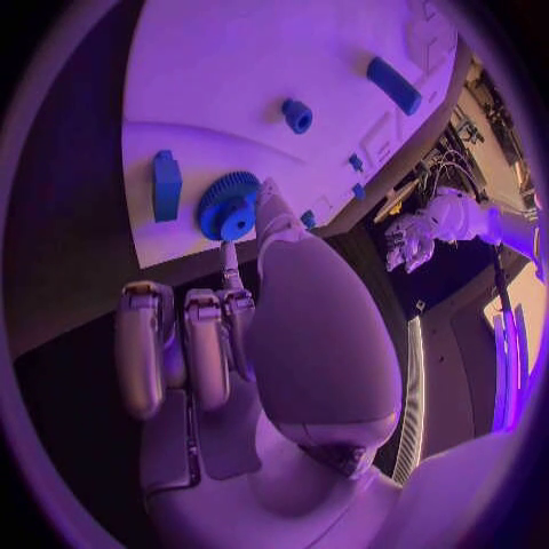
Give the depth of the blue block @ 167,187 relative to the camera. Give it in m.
Close to 0.053 meters.

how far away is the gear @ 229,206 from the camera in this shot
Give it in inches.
It's 4.1 inches away.

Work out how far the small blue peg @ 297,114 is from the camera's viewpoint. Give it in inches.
I'd say 2.3 inches.

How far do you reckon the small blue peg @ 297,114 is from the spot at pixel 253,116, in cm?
Around 2.2 centimeters, point to point.

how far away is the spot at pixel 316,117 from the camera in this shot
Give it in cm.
8.2 centimeters, roughly.

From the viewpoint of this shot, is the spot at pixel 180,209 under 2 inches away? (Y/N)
N

